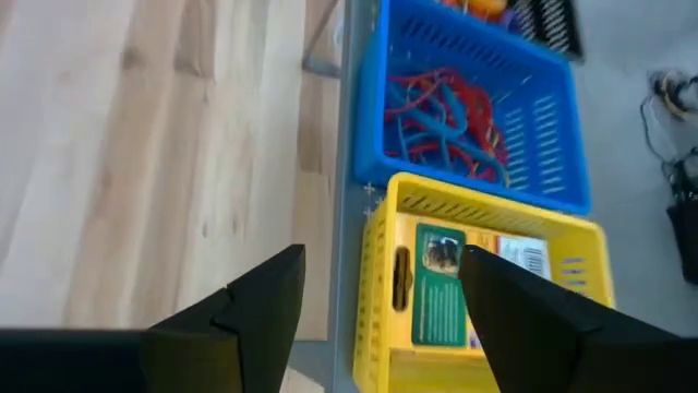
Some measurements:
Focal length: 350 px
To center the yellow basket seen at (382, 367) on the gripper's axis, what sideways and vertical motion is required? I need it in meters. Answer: Move 0.004 meters to the right and 0.069 meters down.
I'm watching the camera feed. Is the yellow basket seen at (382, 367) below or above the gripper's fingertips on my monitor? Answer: In the 2D image, the yellow basket seen at (382, 367) is below the gripper's fingertips.
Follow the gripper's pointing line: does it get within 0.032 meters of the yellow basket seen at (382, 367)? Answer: No.
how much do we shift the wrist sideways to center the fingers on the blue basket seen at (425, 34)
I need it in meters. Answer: It comes to 0.040 meters to the right.
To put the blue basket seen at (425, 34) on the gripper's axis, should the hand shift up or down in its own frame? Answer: For pointing at the blue basket seen at (425, 34), the required vertical shift in the gripper's own frame is up.
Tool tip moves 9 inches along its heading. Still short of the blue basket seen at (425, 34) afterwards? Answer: No.
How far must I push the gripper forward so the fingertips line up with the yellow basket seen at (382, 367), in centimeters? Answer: Approx. 2.3 centimeters.
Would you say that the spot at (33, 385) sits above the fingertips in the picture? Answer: No.
